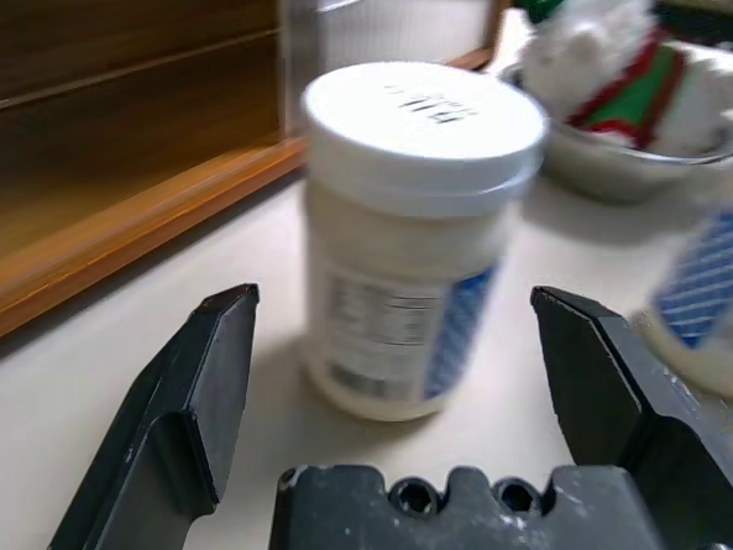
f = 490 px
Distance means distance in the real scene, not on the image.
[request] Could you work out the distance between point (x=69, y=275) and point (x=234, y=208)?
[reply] 8.3 centimetres.
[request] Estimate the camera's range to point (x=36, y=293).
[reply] 17.6 centimetres.
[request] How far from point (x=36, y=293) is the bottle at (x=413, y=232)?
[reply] 14.7 centimetres.
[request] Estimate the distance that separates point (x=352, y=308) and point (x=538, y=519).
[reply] 8.1 centimetres.
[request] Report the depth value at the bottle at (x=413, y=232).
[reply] 11.3 centimetres.
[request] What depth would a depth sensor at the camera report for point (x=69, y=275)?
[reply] 18.3 centimetres.
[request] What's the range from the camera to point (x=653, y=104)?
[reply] 25.6 centimetres.
